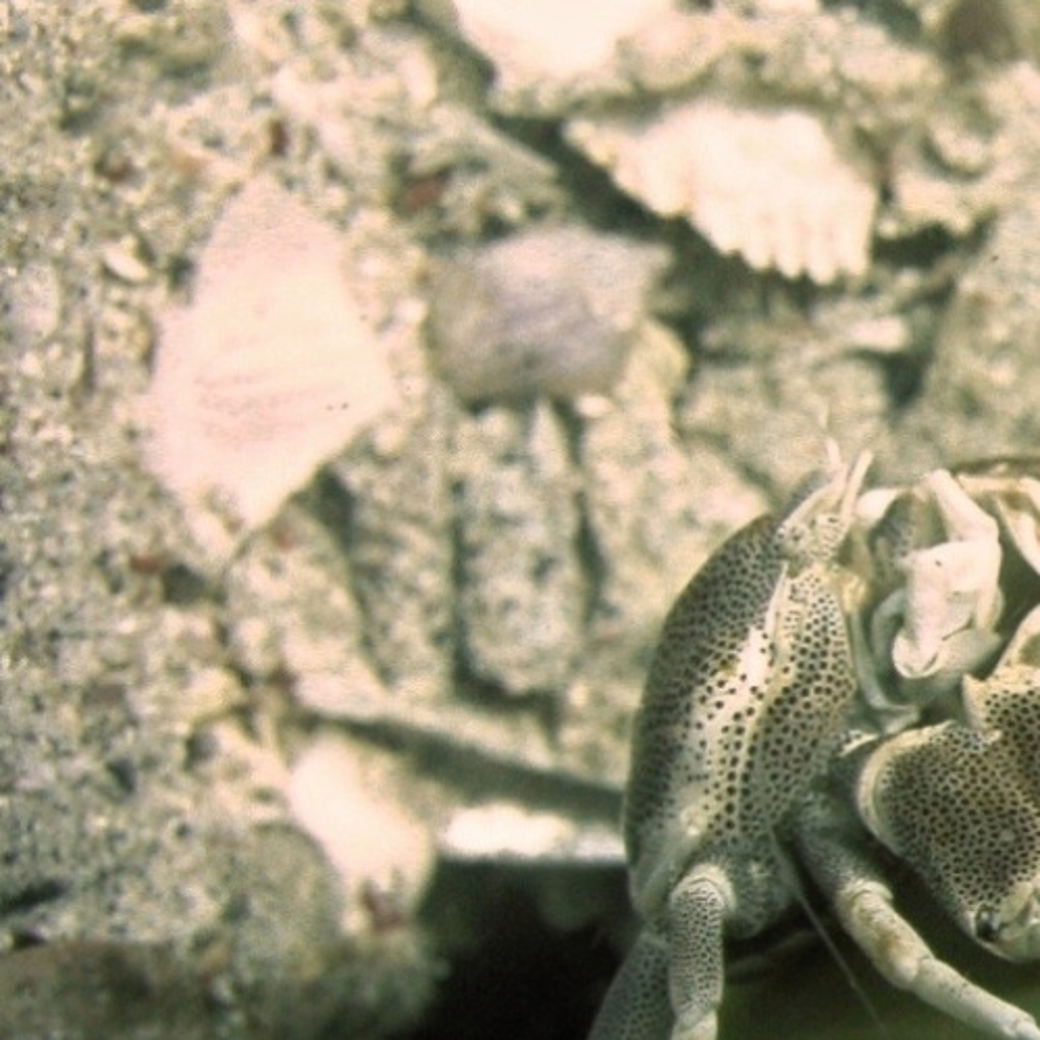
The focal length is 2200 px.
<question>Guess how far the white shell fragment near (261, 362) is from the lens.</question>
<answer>9.8 cm</answer>
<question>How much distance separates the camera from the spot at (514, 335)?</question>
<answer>10.3 cm</answer>
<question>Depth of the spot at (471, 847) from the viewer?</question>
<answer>10.6 cm</answer>
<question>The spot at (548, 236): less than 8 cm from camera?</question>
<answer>no</answer>
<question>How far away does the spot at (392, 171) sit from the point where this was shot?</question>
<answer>10.1 cm</answer>
